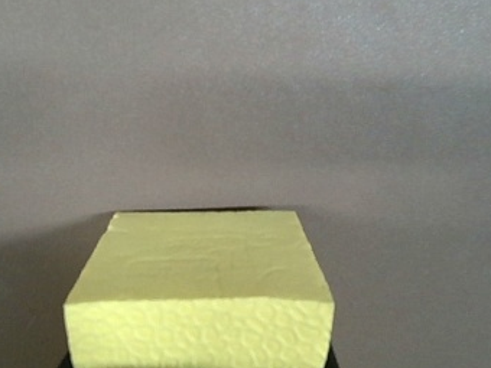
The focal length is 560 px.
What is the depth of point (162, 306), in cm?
12.0
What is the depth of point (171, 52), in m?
0.177
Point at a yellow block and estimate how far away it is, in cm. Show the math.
Pixel: (198, 312)
Edge pixels: (73, 359), (326, 355)
Apparent span = √((326 - 73)² + (359 - 355)²) = 253 px
Real span ≈ 5.6 cm
Distance = focal length × real span / apparent span = 560 × 5.6 / 253 = 12.4 cm
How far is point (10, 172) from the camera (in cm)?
17.4
